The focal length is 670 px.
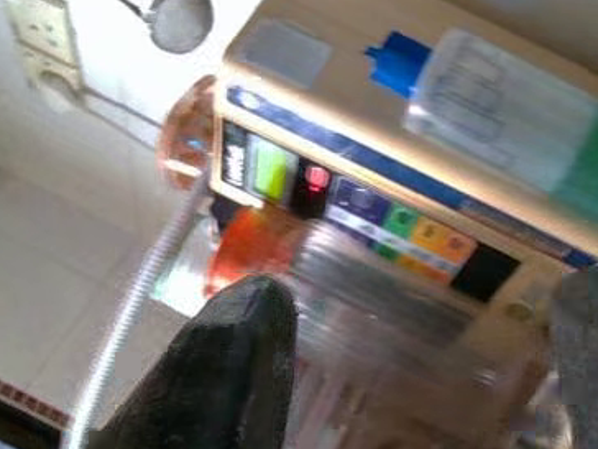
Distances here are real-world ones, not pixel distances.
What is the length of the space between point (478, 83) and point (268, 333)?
0.937 feet

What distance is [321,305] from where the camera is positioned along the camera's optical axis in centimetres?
47.5

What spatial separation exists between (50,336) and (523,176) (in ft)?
2.659

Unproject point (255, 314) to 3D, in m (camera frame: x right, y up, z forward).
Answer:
(-0.005, -0.011, 0.081)

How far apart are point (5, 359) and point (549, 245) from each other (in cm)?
82.2

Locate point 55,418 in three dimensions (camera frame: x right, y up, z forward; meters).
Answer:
(-0.332, -0.267, 0.929)

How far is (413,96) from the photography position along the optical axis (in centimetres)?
35.1

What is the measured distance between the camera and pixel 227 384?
6.9cm

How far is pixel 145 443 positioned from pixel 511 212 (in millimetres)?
350

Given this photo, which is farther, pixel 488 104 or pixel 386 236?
pixel 386 236

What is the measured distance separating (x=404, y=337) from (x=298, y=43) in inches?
8.47

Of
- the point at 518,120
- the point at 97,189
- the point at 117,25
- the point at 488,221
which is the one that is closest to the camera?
the point at 518,120

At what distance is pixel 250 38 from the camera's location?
411 millimetres

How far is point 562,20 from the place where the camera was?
0.466m

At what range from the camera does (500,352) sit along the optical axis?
0.442m

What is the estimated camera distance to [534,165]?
13.27 inches

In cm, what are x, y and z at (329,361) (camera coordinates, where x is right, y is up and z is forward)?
(2.4, -10.5, 50.0)

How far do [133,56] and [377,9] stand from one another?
37.6 centimetres

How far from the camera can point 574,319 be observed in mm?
86

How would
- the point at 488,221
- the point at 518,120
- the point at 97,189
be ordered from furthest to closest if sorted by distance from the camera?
the point at 97,189
the point at 488,221
the point at 518,120

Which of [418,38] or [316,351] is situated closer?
[418,38]

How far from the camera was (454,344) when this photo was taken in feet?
1.499

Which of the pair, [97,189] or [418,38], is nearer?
[418,38]
